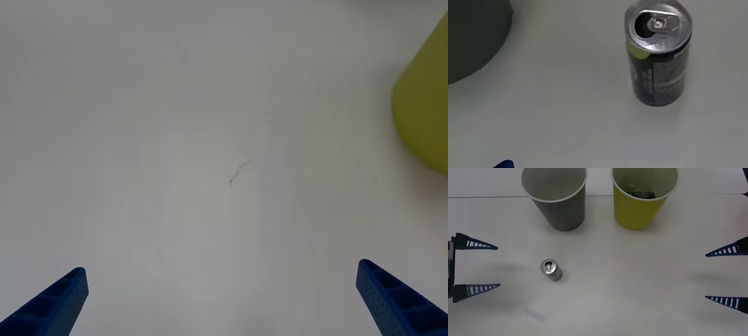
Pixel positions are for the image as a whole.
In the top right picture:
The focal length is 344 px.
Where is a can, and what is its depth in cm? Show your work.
Position in the image: (657, 50)
Endpoints: (627, 51), (689, 51)
Apparent span = 689 − 627 = 62 px
True span ≈ 4.8 cm
Distance from the camera = focal length × true span / apparent span = 344 × 4.8 / 62 = 26.6 cm
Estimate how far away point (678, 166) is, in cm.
31.0
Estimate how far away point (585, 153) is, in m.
0.319
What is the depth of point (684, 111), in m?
0.335
